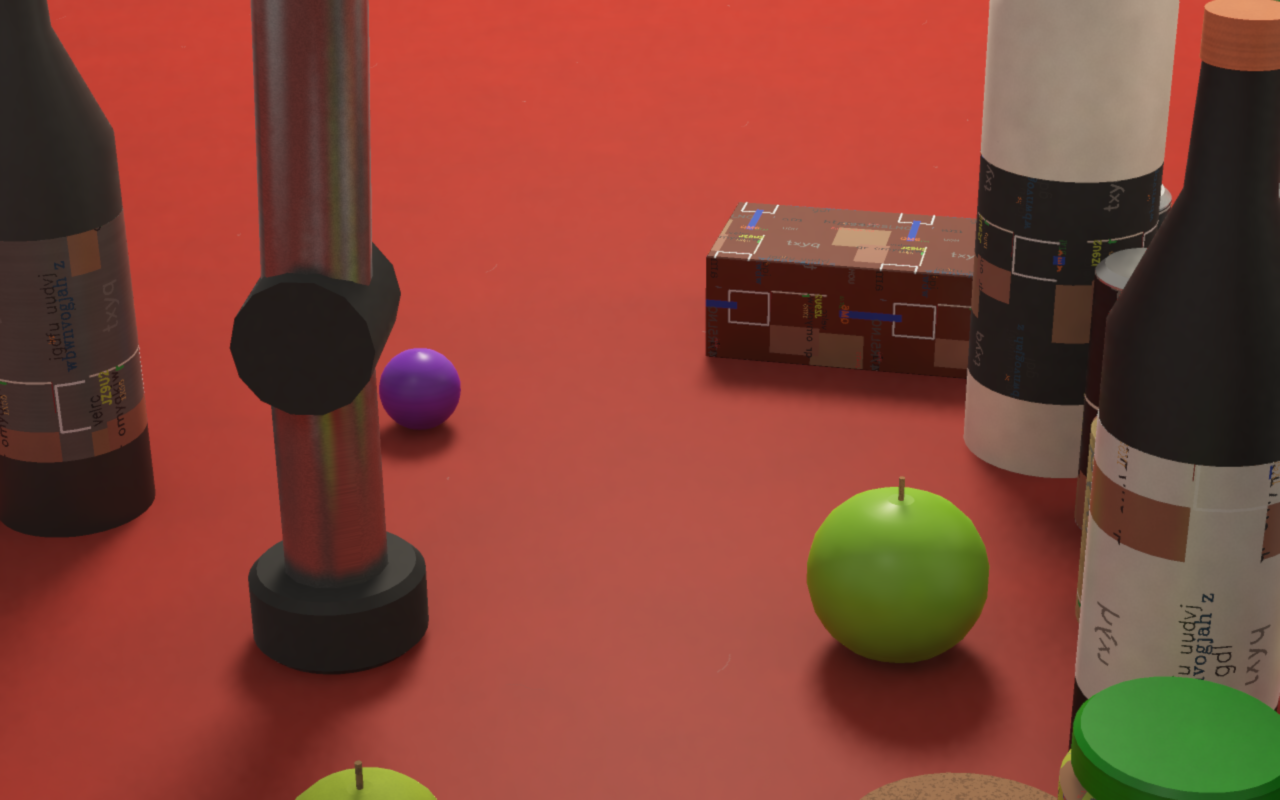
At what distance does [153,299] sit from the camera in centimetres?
129.5

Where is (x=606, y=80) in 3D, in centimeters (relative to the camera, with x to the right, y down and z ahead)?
(-2.7, -25.9, 172.6)

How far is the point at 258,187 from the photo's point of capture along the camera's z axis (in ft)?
2.76

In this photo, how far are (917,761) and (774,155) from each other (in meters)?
0.77

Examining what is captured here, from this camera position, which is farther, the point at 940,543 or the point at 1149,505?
the point at 940,543

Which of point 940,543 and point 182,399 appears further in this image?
point 182,399

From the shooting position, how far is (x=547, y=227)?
1407 millimetres

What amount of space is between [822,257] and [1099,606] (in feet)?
1.40

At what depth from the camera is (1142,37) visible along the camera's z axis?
0.98m

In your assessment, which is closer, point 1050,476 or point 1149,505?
point 1149,505

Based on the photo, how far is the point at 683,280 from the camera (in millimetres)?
1317

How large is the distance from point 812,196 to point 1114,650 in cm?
71.7

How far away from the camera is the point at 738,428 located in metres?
1.12

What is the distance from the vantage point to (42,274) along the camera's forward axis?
37.83 inches

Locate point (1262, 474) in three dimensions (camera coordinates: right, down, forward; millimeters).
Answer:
(216, 26, 739)

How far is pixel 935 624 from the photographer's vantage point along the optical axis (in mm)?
872

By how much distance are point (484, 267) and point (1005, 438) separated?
1.330 feet
